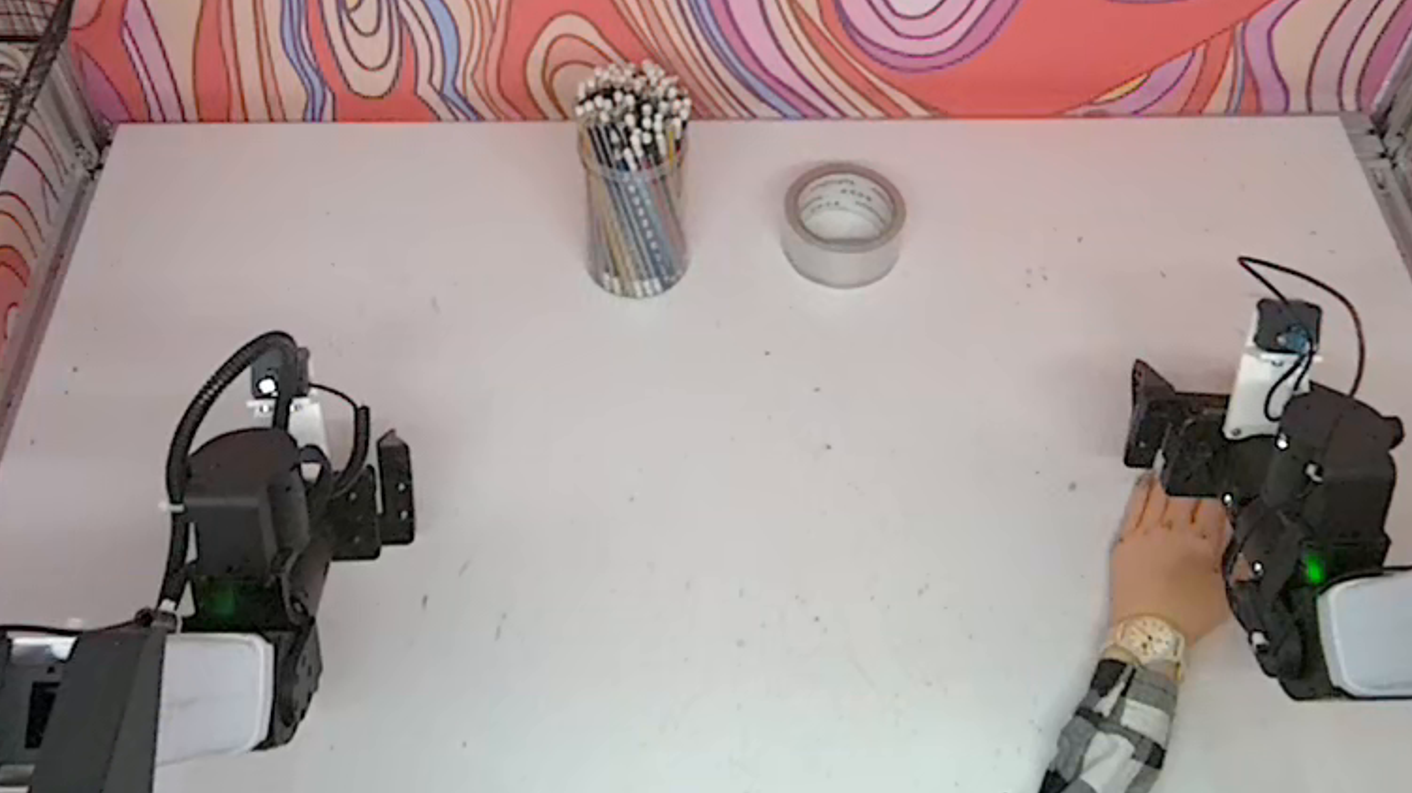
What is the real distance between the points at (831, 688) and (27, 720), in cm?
53.2
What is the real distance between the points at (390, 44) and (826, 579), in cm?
59.1
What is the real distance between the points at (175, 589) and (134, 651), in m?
0.26
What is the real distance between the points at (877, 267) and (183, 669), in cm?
67.1
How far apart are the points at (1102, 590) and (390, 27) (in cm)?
73.0
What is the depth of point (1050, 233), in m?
1.16
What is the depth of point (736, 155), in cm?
125.7
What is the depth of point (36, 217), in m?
1.20
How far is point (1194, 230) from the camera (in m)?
1.16
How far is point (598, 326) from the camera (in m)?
1.12
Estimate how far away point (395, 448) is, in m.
0.88
